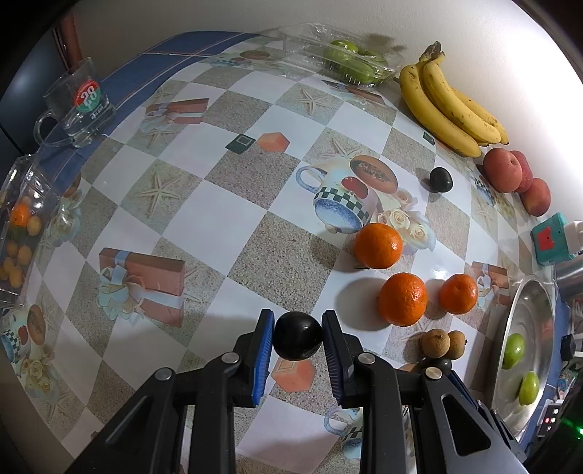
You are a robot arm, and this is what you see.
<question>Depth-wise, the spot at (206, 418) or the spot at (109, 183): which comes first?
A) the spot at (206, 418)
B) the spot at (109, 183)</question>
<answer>A) the spot at (206, 418)</answer>
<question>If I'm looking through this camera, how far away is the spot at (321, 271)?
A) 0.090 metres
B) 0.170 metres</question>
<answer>B) 0.170 metres</answer>
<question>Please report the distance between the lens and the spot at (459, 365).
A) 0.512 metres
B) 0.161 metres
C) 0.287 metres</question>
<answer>B) 0.161 metres</answer>
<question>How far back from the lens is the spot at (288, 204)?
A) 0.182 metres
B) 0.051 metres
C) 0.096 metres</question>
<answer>A) 0.182 metres</answer>
